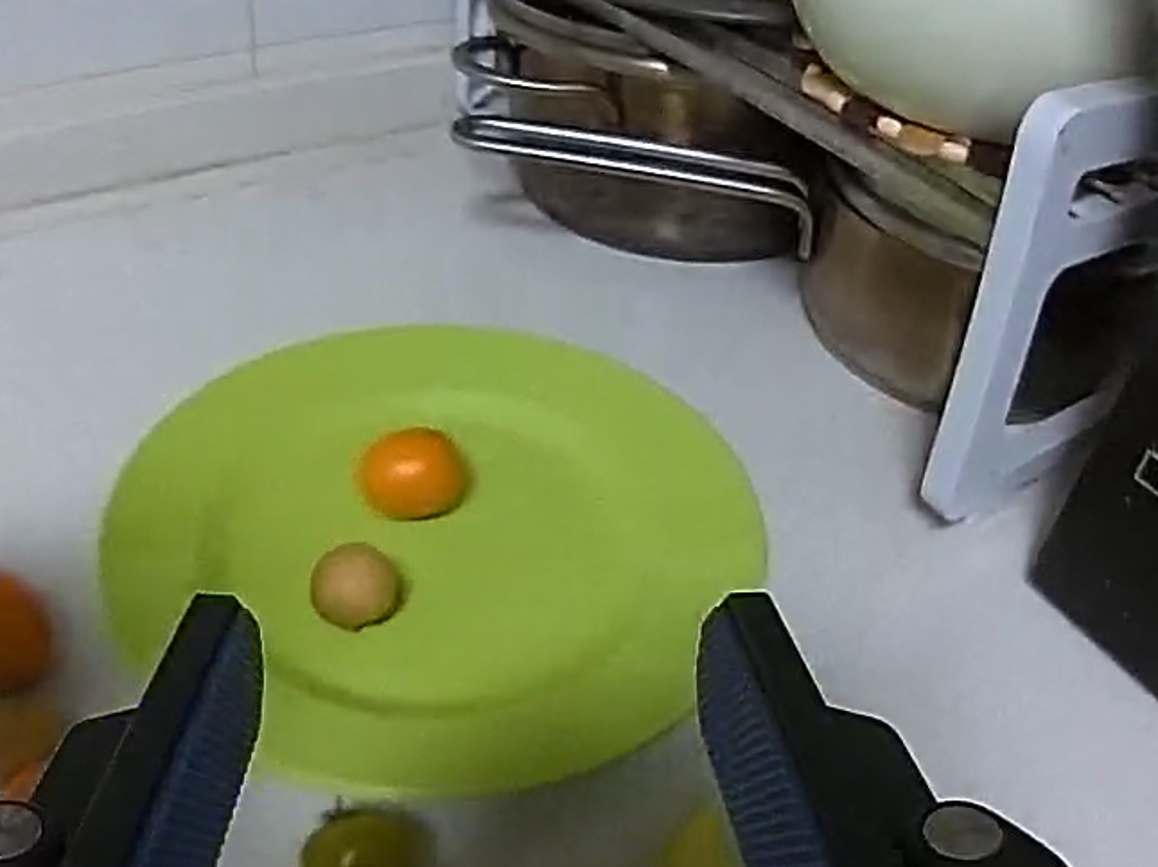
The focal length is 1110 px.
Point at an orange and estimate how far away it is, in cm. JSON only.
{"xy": [408, 476], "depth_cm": 37.2}
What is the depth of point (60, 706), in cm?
31.1
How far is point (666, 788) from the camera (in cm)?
29.4
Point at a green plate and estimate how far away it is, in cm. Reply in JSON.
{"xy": [537, 645], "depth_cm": 33.3}
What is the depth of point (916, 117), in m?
0.36
